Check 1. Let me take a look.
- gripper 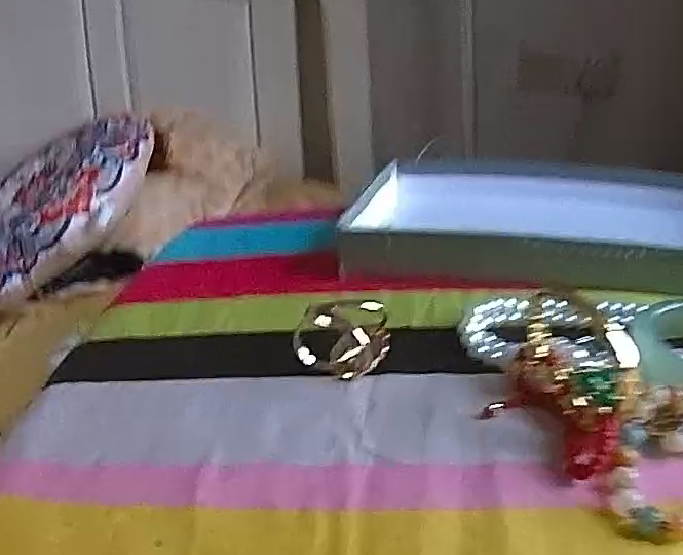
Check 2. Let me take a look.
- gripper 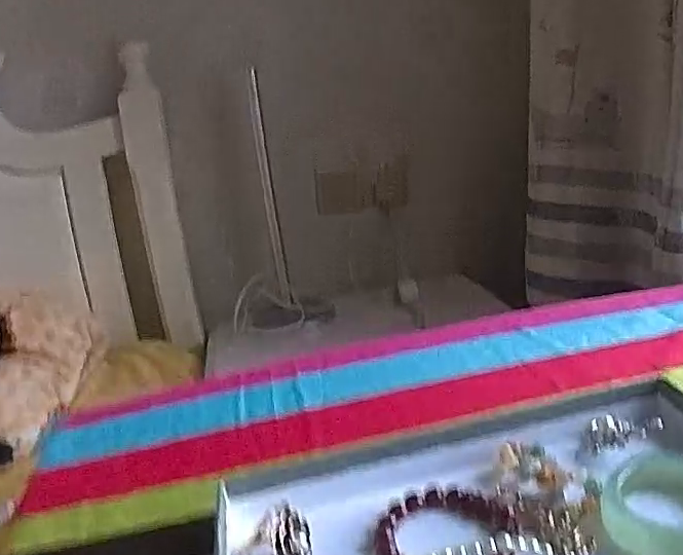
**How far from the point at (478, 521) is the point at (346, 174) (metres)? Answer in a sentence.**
As the crow flies, the point at (346, 174) to the point at (478, 521) is 0.943 m.

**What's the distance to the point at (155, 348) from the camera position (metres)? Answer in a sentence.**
The photo places the point at (155, 348) at a depth of 1.096 m.

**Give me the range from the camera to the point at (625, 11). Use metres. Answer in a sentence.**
The distance between the lens and the point at (625, 11) is 0.863 m.

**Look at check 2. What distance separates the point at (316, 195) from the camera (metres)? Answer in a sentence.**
The estimated depth of the point at (316, 195) from the camera is 1.193 m.

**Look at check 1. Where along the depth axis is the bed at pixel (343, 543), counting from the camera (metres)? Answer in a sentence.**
The bed at pixel (343, 543) appears at a camera distance of 0.190 m.

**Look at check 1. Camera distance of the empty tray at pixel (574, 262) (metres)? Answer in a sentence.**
From where the picture was taken, the empty tray at pixel (574, 262) is about 0.336 m away.

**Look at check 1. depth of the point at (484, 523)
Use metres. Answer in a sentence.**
The depth of the point at (484, 523) is 0.190 m.

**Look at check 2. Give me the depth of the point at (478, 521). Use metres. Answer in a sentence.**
The point at (478, 521) appears at a camera distance of 0.314 m.

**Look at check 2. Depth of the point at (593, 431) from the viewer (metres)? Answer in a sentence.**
The distance between the camera and the point at (593, 431) comes out to 0.360 m.

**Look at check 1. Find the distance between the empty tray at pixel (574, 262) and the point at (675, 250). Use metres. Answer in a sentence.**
The estimated distance from the point at (675, 250) to the empty tray at pixel (574, 262) is 0.058 m.

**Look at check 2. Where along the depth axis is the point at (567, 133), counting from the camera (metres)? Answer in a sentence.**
Relative to the camera, the point at (567, 133) sits at a depth of 0.956 m.

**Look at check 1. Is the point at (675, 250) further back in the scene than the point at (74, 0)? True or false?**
false

